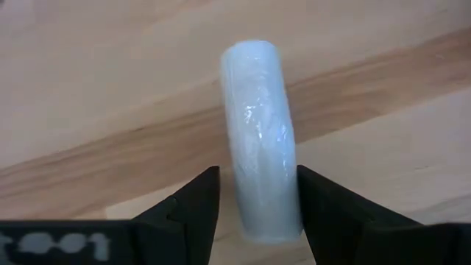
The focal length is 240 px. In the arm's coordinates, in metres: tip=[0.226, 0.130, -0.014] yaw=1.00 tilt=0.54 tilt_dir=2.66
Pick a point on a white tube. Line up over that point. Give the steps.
White tube: at (257, 110)
Where the gripper would land: (259, 176)
Gap right in the picture ≈ -0.001 m
Gap up in the picture ≈ 0.026 m
Picture right, in the arm's axes = (cos(yaw), sin(yaw)) = (cos(1.00), sin(1.00)) = (0.540, 0.841)
Picture up, in the arm's axes = (-sin(yaw), cos(yaw)) = (-0.841, 0.540)
Move = gap right × picture right + gap up × picture up = -0.001 × (0.540, 0.841) + 0.026 × (-0.841, 0.540) = (-0.022, 0.013) m
New position = tip + move = (0.226, 0.130) + (-0.022, 0.013) = (0.204, 0.143) m
Distance to move = √((-0.022)² + 0.013²) = 0.026 m
Lined up to begin with (within 0.02 m)? 0.026 ≥ 0.02, so no
